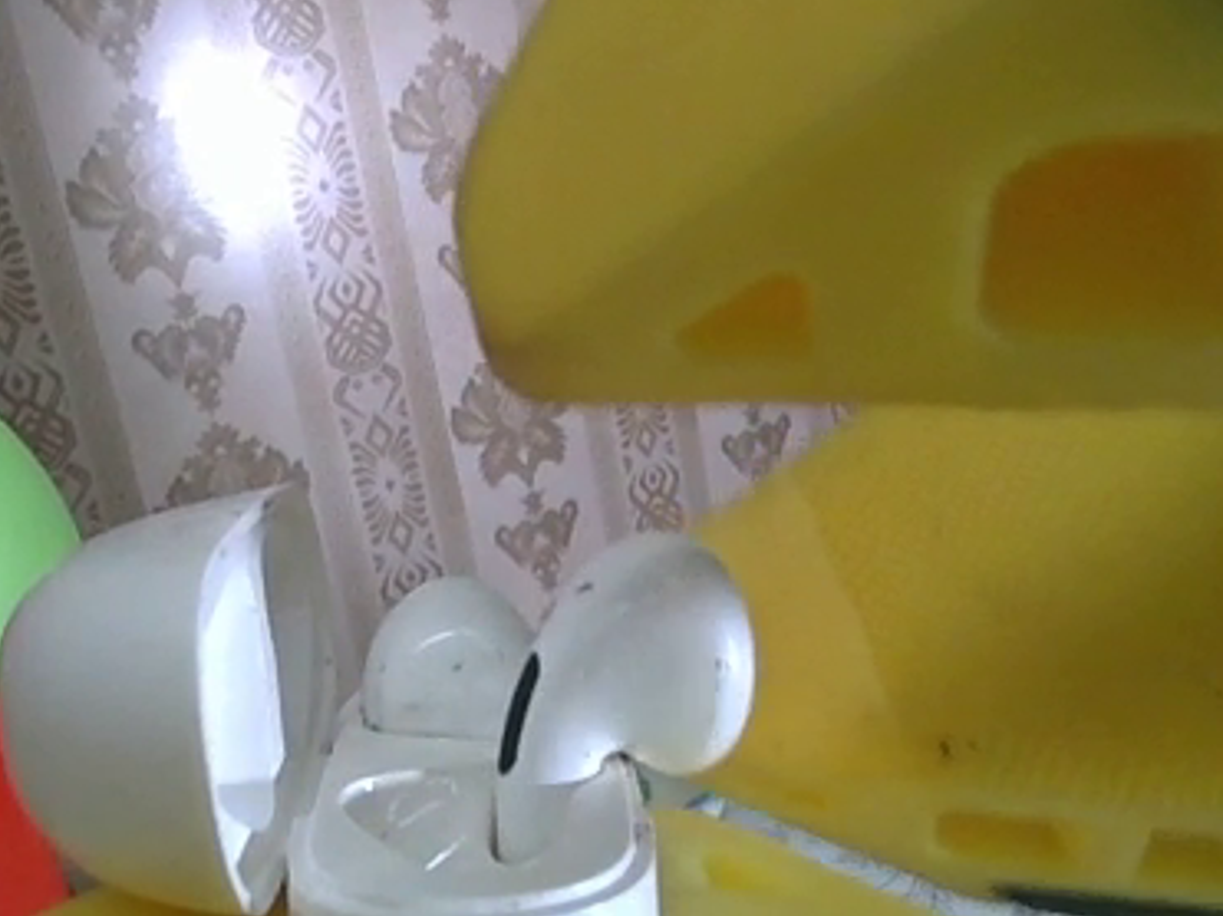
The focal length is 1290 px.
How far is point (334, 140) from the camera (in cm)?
54.2
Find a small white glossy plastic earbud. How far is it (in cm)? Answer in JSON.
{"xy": [637, 663], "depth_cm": 7.5}
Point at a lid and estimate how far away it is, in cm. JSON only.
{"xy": [169, 687], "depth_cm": 6.8}
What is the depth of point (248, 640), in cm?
7.3
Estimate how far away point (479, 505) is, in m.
0.603
